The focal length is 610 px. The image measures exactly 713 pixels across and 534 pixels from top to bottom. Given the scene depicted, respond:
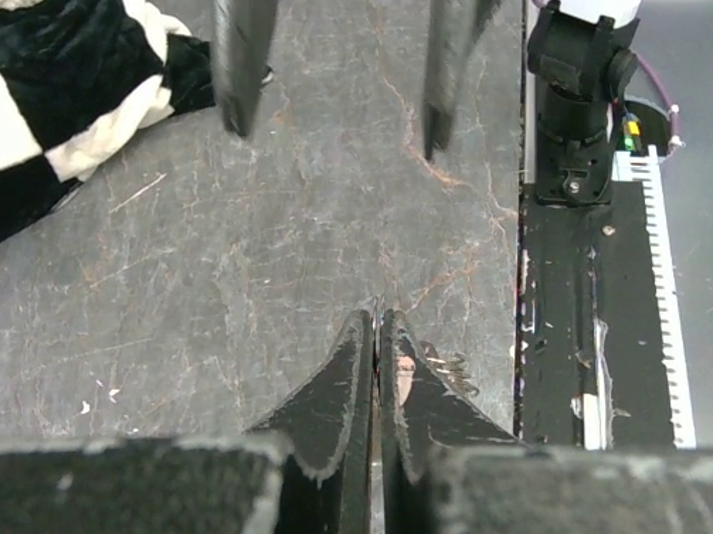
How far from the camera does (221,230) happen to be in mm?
606

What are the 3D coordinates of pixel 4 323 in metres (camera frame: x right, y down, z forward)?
(-0.324, 0.052, 0.579)

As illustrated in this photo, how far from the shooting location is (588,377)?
18.78 inches

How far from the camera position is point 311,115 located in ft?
2.225

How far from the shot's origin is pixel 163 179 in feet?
2.141

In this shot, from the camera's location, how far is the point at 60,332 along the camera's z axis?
566 millimetres

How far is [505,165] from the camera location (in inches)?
23.81

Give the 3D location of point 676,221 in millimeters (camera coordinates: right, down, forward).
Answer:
(291, -41, 541)

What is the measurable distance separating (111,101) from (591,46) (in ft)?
1.485

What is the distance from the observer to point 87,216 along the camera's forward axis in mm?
638

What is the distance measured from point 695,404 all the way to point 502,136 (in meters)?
0.313

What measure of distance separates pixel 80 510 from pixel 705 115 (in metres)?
0.702

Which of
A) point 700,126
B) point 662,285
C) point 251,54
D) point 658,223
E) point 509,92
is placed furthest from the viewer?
point 509,92

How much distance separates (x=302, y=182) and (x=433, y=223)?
0.143 meters

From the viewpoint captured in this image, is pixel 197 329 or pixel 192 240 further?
pixel 192 240

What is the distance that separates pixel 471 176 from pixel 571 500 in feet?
1.934

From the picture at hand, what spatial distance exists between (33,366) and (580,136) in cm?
54.1

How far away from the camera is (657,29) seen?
26.90 inches

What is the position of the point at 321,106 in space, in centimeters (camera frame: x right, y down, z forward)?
(-3.9, -18.0, 68.4)

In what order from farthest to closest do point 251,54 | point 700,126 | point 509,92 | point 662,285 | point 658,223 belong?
point 509,92 > point 700,126 > point 658,223 > point 662,285 > point 251,54

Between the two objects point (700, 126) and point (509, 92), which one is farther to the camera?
point (509, 92)

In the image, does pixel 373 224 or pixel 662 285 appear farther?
pixel 373 224

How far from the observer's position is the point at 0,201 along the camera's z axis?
0.591m
